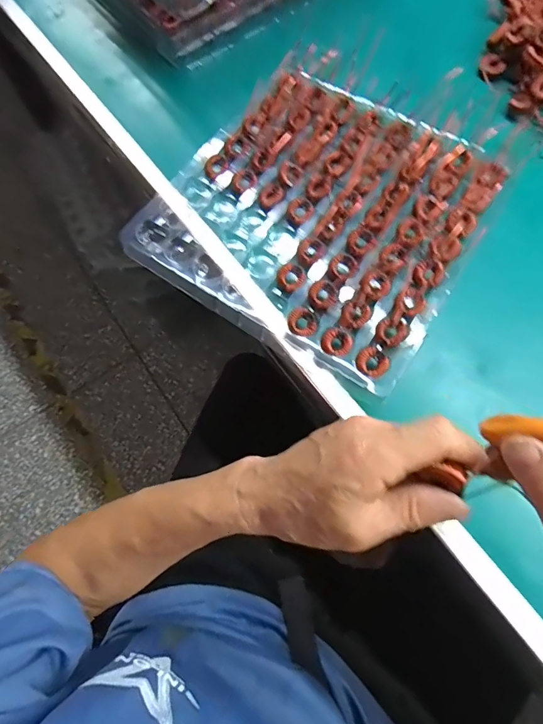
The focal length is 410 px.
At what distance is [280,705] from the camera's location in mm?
311

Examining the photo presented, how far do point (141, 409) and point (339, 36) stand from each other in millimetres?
892

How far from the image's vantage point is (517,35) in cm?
44.5

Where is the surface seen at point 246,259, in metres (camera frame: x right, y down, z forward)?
(-0.023, -0.096, 0.387)

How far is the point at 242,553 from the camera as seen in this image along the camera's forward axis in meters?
0.45

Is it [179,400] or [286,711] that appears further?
[179,400]

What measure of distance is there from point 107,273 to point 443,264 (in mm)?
1067

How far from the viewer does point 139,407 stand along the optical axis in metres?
1.09

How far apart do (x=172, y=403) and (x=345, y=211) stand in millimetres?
800

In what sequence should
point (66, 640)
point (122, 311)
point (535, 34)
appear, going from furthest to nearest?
point (122, 311) → point (535, 34) → point (66, 640)

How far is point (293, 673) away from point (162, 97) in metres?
0.65

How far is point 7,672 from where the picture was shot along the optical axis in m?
0.22

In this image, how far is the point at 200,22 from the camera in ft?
1.58

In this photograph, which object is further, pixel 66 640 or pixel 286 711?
pixel 286 711

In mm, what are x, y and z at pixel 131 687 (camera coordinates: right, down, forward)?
(-83, 193, 244)

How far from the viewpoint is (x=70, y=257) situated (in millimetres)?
1237

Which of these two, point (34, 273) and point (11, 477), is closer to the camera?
point (11, 477)

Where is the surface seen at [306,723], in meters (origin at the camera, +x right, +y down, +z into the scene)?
(0.026, 0.268, 0.306)

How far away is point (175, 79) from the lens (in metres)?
0.52

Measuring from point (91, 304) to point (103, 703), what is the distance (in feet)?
3.74

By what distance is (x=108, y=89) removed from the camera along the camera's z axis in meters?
0.53

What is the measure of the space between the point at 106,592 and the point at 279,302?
267mm

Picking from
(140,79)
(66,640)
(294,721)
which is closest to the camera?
(66,640)
